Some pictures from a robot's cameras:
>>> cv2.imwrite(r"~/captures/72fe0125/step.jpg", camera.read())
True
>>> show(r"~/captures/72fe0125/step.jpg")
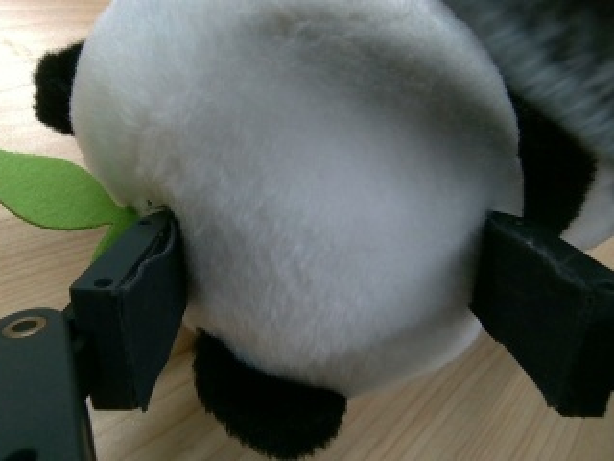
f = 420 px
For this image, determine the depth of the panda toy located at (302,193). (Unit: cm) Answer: 7.3 cm.
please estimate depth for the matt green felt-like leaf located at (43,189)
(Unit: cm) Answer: 15.9 cm.
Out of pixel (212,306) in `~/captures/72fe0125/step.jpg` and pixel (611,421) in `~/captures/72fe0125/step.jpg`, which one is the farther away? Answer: Pixel (611,421) in `~/captures/72fe0125/step.jpg`.
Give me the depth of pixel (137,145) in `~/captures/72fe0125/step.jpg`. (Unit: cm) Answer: 8.8 cm.
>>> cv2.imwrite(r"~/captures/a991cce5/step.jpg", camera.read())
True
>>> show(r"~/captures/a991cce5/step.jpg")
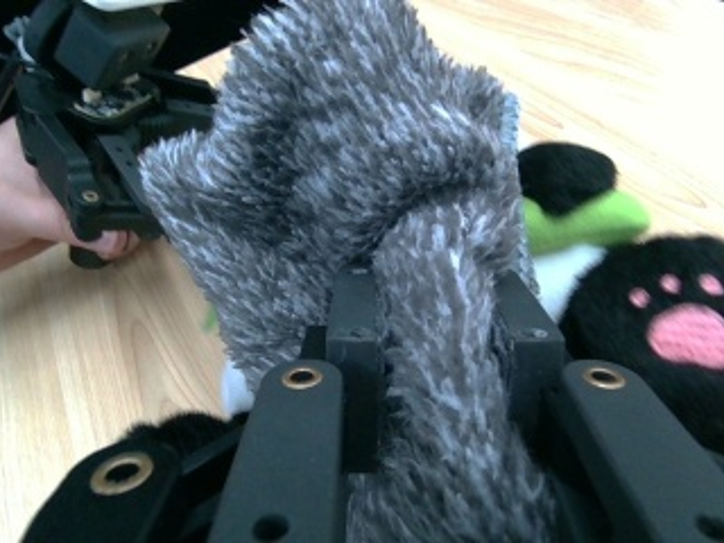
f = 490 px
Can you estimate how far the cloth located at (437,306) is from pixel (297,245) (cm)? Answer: 4.5 cm.
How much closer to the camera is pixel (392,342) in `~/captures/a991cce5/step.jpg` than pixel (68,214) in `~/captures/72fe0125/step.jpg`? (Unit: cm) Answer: 7.3 cm.
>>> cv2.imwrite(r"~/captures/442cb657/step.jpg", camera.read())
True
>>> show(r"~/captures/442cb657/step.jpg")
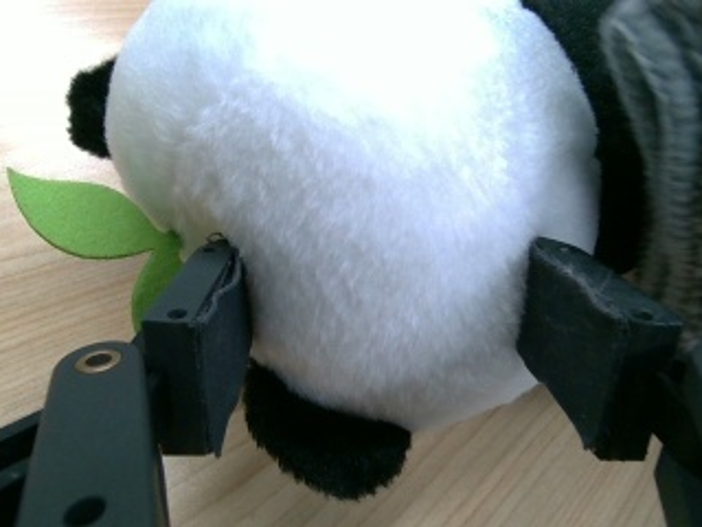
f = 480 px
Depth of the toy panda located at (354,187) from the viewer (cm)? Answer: 7.9 cm.
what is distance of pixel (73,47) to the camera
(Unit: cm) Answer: 23.2 cm.
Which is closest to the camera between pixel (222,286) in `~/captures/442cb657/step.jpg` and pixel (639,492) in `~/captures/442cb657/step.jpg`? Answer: Pixel (222,286) in `~/captures/442cb657/step.jpg`.
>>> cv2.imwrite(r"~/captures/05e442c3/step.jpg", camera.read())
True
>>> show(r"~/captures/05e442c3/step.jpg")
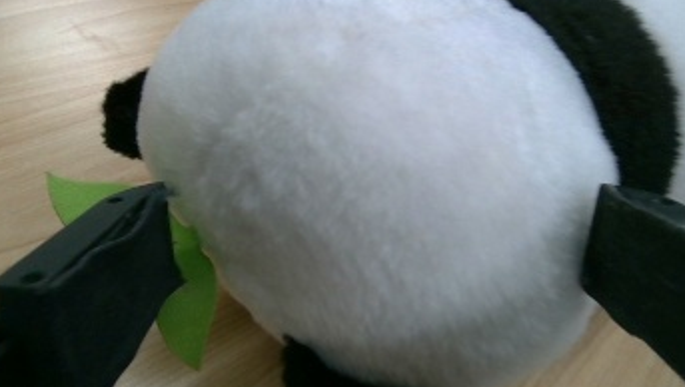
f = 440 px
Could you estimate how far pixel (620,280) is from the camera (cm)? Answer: 7.6 cm.
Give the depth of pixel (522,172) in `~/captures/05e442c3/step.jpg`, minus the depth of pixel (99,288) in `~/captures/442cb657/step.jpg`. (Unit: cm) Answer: -7.5 cm.
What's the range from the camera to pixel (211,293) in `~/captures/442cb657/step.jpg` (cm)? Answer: 7.5 cm.
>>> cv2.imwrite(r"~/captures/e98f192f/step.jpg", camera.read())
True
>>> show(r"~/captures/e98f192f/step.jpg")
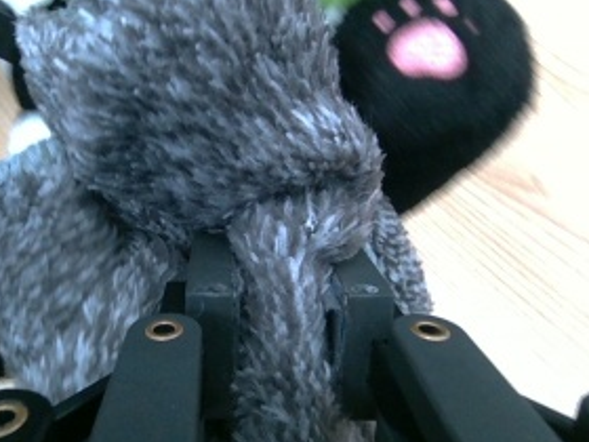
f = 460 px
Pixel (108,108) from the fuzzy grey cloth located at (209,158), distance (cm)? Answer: 2.2 cm.
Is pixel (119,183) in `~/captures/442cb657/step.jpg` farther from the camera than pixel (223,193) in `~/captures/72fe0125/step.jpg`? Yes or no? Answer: Yes.
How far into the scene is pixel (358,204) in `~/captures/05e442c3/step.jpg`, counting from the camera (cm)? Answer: 8.0 cm.
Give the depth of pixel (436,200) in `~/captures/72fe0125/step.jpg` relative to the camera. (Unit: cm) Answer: 7.8 cm.
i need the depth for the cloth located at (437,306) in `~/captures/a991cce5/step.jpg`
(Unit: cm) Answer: 8.2 cm.
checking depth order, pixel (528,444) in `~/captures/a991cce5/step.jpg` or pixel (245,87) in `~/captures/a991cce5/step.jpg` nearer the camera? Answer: Pixel (528,444) in `~/captures/a991cce5/step.jpg`.
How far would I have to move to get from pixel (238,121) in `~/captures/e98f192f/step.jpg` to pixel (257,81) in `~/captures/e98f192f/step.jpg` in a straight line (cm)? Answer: 0.8 cm.
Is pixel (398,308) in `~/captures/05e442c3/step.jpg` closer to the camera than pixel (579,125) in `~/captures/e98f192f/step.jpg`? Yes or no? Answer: Yes.
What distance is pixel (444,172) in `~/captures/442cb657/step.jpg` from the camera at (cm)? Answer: 9.1 cm.
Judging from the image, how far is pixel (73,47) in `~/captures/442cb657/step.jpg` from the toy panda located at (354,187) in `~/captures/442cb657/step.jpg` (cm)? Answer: 22.7 cm.
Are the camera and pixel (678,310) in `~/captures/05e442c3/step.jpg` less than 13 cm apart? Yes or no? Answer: Yes.
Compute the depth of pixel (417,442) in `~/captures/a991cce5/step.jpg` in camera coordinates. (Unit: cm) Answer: 7.7 cm.
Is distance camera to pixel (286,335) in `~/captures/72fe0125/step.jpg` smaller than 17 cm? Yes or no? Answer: Yes.
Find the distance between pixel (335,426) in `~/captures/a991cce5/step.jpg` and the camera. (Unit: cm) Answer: 6.1 cm.
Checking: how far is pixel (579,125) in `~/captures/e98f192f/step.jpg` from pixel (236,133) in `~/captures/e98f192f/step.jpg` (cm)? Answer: 21.3 cm.
